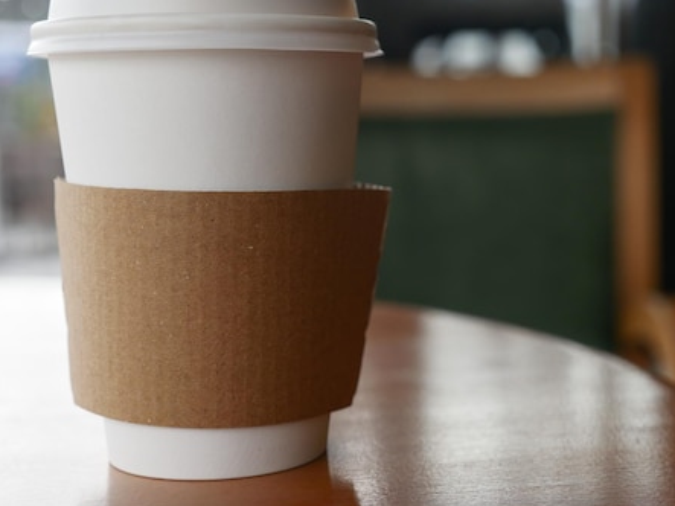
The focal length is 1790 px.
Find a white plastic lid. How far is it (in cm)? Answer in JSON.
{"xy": [201, 14], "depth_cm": 44.9}
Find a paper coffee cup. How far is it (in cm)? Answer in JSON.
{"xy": [207, 133], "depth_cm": 45.9}
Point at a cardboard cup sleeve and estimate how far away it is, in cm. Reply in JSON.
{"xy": [217, 302], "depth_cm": 46.3}
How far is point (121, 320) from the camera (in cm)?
46.8
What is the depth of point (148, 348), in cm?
46.6
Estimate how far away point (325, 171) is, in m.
0.476
